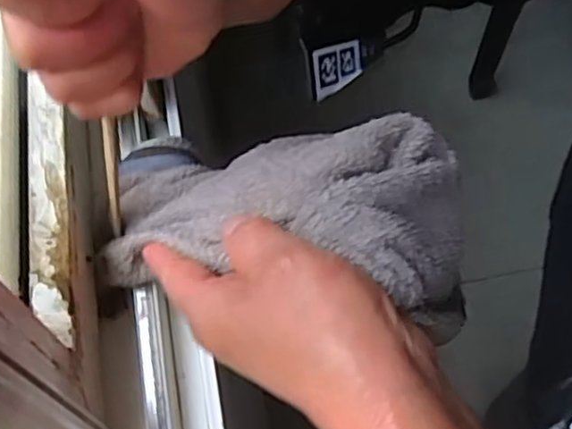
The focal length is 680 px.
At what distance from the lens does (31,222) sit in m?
0.30

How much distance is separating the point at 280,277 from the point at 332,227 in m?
0.04

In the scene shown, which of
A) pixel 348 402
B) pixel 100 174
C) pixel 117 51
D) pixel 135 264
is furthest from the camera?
pixel 100 174

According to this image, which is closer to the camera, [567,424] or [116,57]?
[567,424]

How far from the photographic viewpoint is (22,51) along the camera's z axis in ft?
0.78

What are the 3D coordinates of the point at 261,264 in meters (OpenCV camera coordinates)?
(-0.009, 0.018, 0.245)

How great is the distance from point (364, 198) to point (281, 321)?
0.07 m

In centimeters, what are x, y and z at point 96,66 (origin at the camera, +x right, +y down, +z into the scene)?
(-6.9, -5.4, 24.8)

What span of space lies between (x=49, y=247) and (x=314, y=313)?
5.32 inches

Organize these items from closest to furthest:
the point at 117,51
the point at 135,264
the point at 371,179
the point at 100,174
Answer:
the point at 117,51
the point at 371,179
the point at 135,264
the point at 100,174

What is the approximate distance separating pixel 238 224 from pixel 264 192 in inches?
0.70

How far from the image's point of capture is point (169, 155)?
36.0cm

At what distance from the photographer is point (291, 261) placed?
237mm

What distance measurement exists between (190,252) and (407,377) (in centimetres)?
11.5

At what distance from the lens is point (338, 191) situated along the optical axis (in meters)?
0.27

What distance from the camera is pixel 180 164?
35.6 centimetres

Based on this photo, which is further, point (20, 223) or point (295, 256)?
point (20, 223)

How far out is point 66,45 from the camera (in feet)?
0.78

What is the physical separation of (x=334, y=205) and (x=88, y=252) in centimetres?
13.5

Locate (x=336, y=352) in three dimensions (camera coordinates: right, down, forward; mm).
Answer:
(17, 45, 223)

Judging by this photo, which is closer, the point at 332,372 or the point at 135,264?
the point at 332,372

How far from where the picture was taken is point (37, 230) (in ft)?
0.98

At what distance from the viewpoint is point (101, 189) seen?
38.8cm
